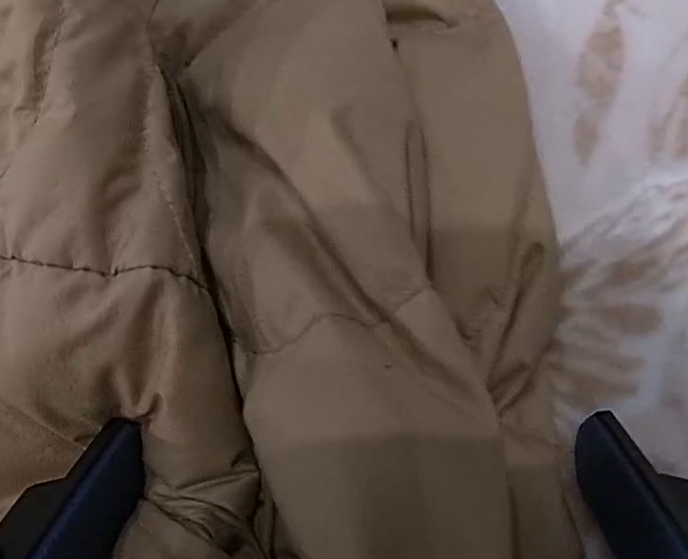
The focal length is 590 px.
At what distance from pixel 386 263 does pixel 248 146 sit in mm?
37

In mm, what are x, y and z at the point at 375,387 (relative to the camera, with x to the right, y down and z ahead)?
(5, 17, 93)

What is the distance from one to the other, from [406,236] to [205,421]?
51 mm

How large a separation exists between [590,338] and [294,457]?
0.065m

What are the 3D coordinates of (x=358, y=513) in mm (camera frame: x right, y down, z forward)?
(2, 37, 87)

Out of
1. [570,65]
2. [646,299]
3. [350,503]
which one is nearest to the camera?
[350,503]

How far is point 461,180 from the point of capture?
0.121 metres

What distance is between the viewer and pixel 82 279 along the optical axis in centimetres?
10.2

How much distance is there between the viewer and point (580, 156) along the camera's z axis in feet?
0.415

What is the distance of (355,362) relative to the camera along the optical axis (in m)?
0.094

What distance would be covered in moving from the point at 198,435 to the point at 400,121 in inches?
2.81

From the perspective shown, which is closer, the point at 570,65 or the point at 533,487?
the point at 533,487

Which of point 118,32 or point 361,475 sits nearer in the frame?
point 361,475

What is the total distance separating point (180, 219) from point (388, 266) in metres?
0.041

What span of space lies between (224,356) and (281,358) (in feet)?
0.058

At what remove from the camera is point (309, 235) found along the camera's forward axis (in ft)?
0.336

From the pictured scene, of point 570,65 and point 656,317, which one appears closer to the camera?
point 656,317

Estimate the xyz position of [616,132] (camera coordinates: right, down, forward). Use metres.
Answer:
(0.063, -0.034, 0.122)

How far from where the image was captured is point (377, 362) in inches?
3.72

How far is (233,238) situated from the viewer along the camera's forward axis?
108 mm

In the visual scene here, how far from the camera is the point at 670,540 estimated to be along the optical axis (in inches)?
2.76

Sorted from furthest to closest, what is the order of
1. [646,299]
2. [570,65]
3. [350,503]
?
1. [570,65]
2. [646,299]
3. [350,503]

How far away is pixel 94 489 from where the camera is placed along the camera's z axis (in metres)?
0.090
